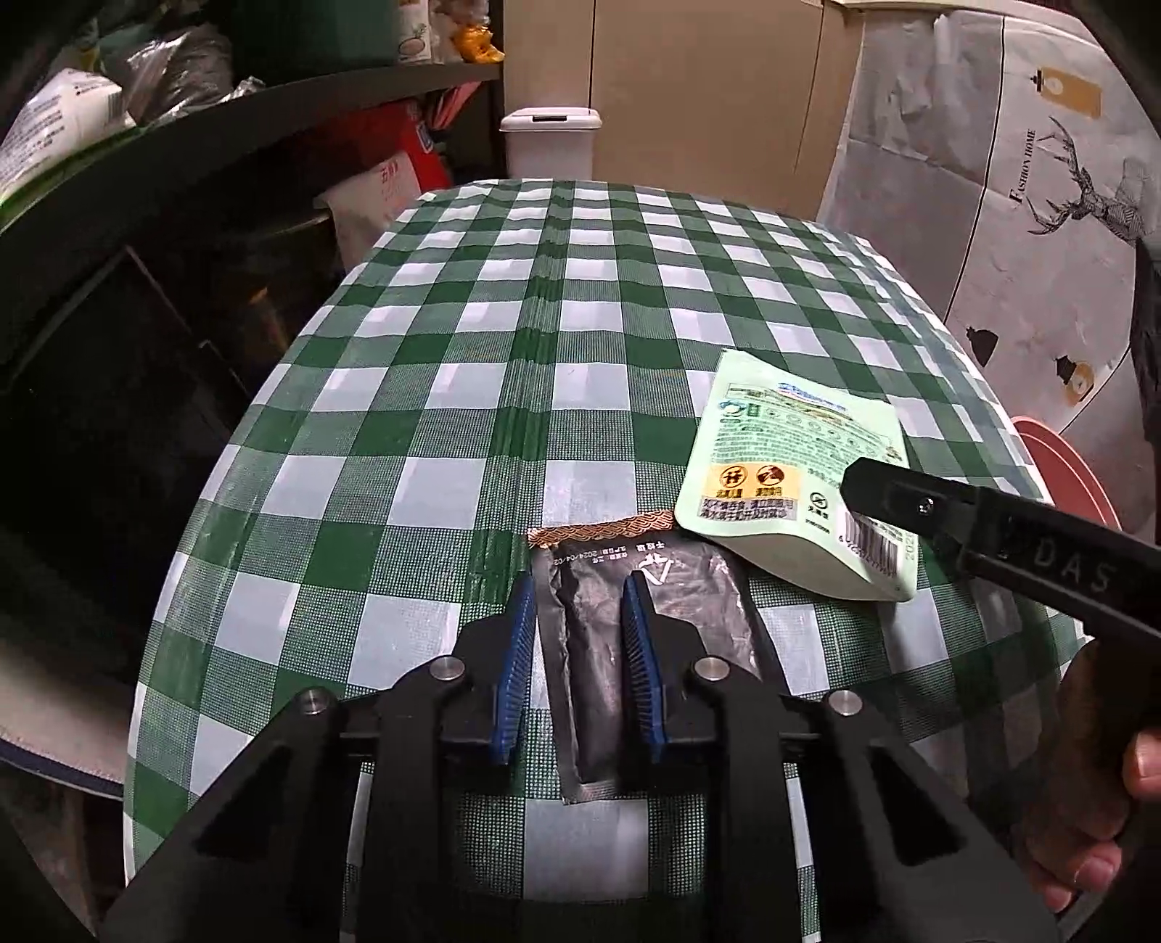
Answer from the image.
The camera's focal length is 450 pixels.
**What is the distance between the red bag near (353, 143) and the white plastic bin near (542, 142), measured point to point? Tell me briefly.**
Around 15.5 inches, point to point.

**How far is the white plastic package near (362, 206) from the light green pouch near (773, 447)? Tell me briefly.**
About 18.7 inches apart.

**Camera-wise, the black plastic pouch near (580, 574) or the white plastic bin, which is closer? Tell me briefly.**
The black plastic pouch is closer to the camera.

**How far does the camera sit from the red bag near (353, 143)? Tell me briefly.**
16.9 inches.

